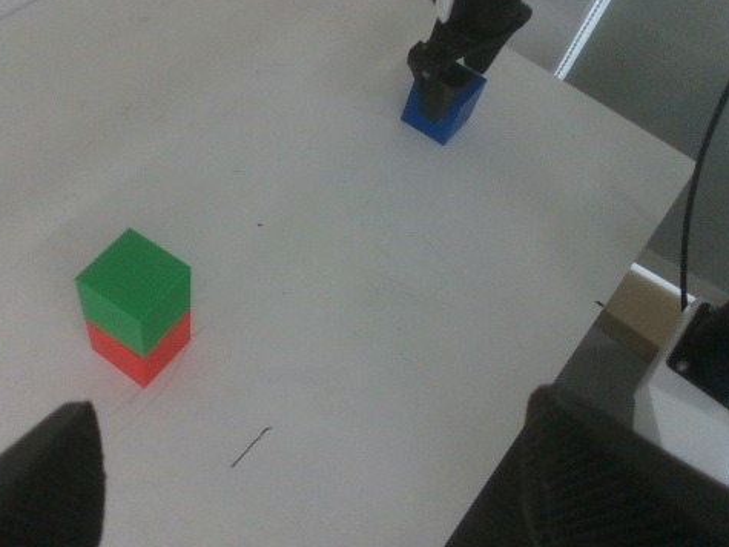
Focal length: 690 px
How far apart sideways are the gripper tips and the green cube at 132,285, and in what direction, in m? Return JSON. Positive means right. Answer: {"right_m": -0.102}
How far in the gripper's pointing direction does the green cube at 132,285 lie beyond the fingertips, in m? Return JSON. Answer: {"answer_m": 0.289}
